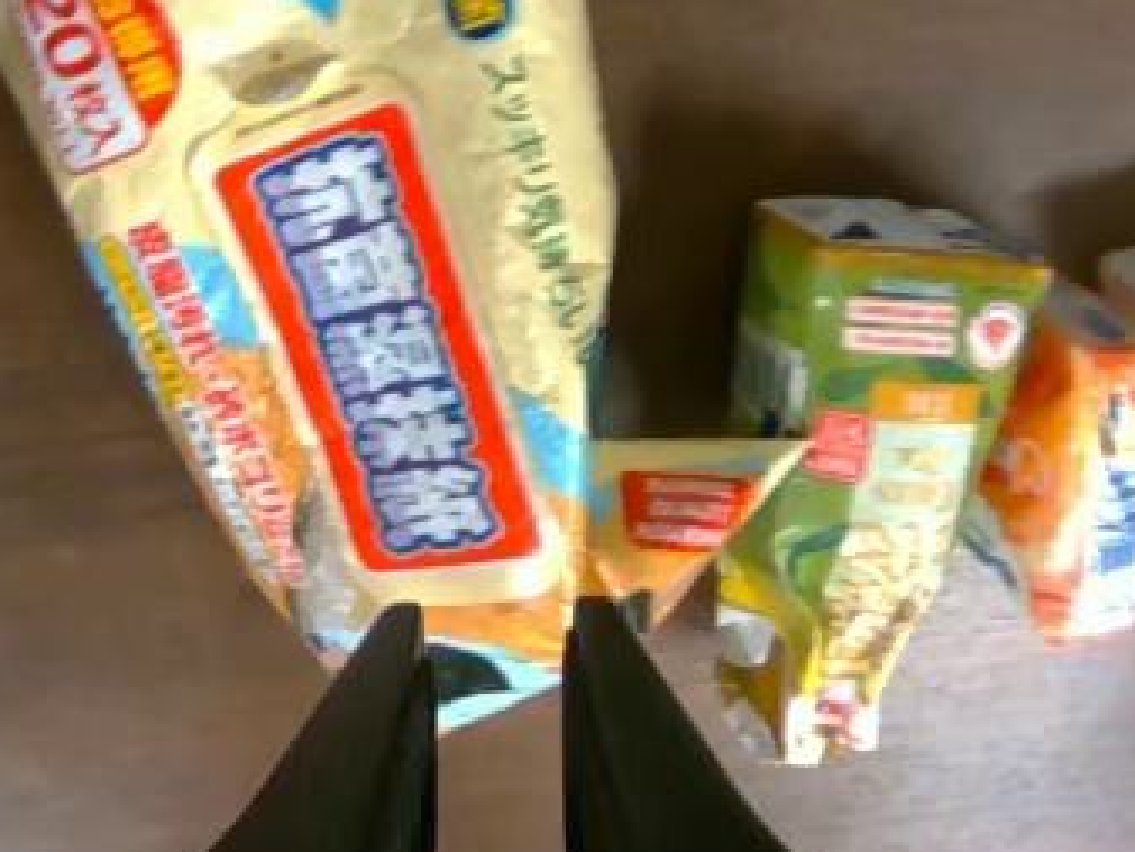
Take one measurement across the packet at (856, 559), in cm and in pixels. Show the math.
Physical size ≈ 14.0 cm
Edge pixels: (829, 755), (907, 208)
Size in pixels = √((907 − 829)² + (755 − 208)²) = 553 px
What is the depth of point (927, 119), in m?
0.271
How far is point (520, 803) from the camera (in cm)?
32.1
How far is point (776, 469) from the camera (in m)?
0.243
